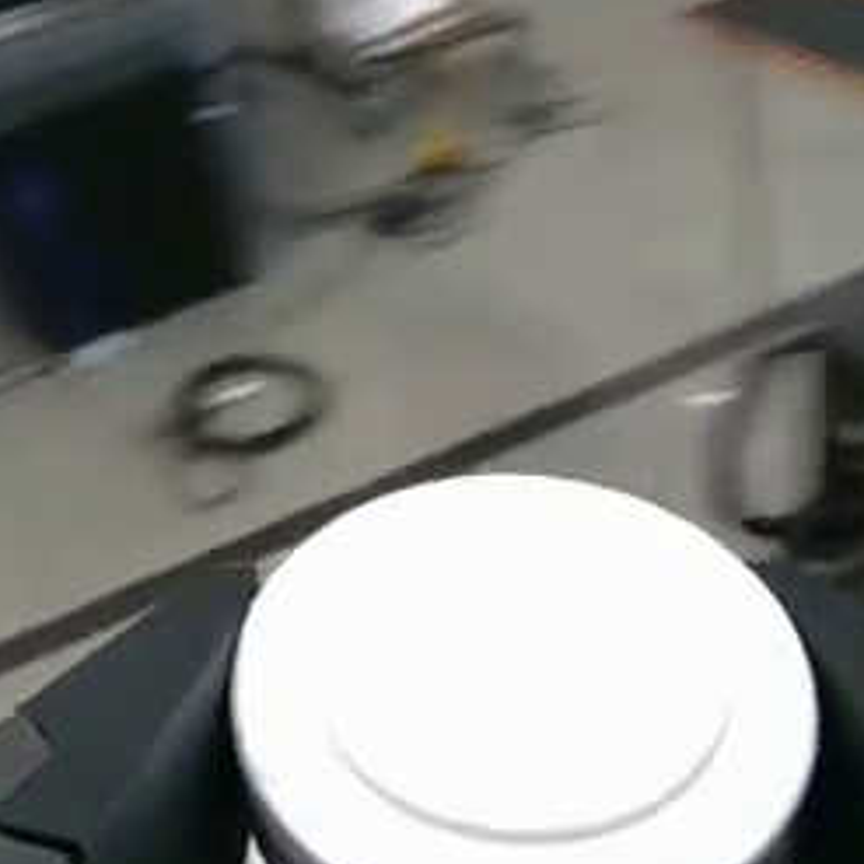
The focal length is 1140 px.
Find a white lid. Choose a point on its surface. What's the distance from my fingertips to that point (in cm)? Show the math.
Where the fingertips would meet: pixel (491, 634), depth ≈ 11.0 cm
White lid: pixel (522, 690), depth ≈ 8.7 cm
Ahead = object depth - fingertip depth = 8.7 - 11.0 = -2.3 cm
Right of the fingertips ≈ 0.0 cm
Down from the fingertips ≈ 0.1 cm
Straight-line distance = √(ahead² + right² + down²) = √((-2.3)² + 0.0² + 0.1²) = 2.3 cm
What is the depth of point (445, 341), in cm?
217.7
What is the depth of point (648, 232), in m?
2.365
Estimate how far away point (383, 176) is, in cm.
281.4
